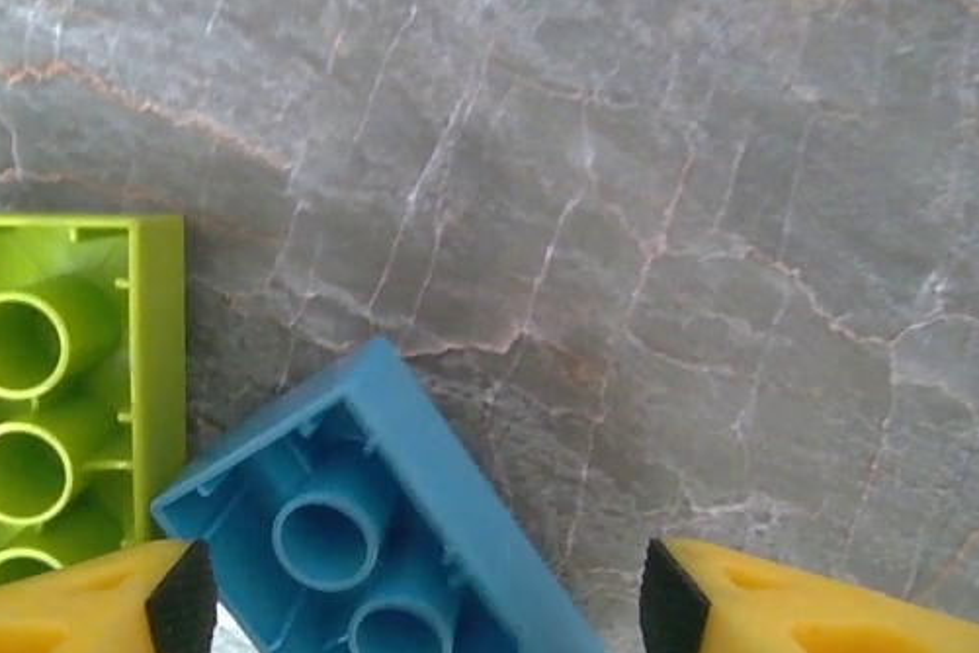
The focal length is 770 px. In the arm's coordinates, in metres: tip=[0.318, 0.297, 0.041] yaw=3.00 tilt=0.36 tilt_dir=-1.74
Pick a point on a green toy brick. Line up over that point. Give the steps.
Green toy brick: at (32, 331)
Spot straight below the gripper: (427, 570)
Gap right in the picture: about -0.053 m
Gap up in the picture: about 0.029 m
Picture right, in the arm's axes = (cos(yaw), sin(yaw)) = (cos(3.00), sin(3.00)) = (-0.990, 0.141)
Picture up, in the arm's axes = (-sin(yaw), cos(yaw)) = (-0.141, -0.990)
Move = gap right * picture right + gap up * picture up = -0.053 * (-0.990, 0.141) + 0.029 * (-0.141, -0.990) = (0.048, -0.036) m
Target = tip + move = (0.318, 0.297) + (0.048, -0.036) = (0.366, 0.261) m
Distance to move = sqrt(0.048^2 + (-0.036)^2) = 0.060 m
Lined up before the move (within 0.02 m)? 0.060 >= 0.02, so no
